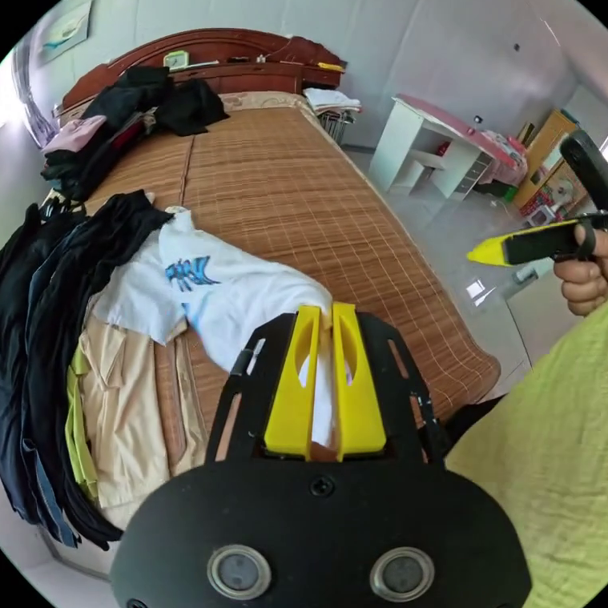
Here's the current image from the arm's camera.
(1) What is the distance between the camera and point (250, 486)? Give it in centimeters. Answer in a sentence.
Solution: Measured from the camera, point (250, 486) is 4.5 cm away.
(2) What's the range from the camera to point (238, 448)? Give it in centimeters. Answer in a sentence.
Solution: The camera sees point (238, 448) at a depth of 5.8 cm.
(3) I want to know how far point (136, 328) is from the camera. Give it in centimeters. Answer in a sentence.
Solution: In camera coordinates, point (136, 328) has a depth of 48.4 cm.
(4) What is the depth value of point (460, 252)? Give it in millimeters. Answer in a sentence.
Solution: Point (460, 252) lies at roughly 1809 mm from the camera.
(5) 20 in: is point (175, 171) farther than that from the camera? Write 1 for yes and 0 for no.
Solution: 1
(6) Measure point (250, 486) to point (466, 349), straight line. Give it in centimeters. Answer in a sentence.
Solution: The Euclidean distance from point (250, 486) to point (466, 349) measures 78.6 cm.
